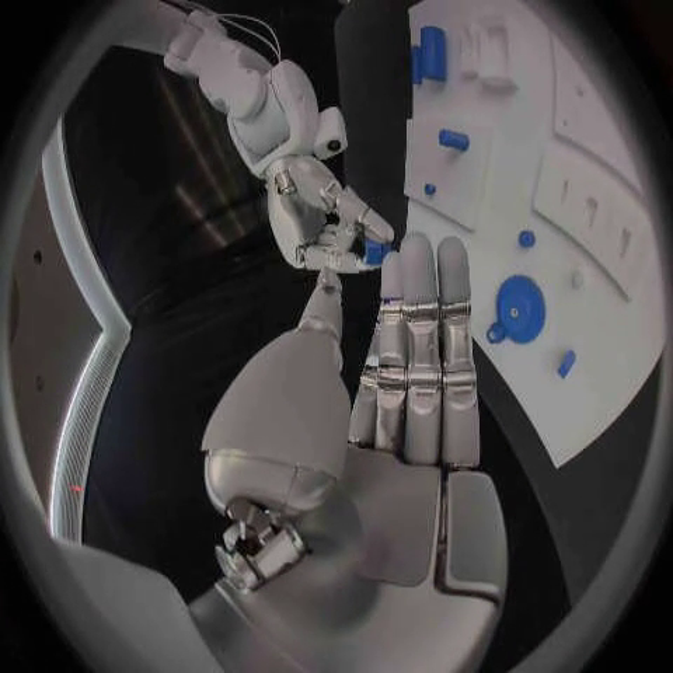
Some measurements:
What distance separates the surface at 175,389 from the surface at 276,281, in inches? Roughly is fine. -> 33
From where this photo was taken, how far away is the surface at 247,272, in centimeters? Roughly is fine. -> 137
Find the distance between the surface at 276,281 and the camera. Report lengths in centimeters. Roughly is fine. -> 125
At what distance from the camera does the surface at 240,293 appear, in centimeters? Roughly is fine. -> 121
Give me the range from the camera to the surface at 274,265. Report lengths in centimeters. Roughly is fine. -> 140
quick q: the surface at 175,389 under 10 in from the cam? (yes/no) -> No
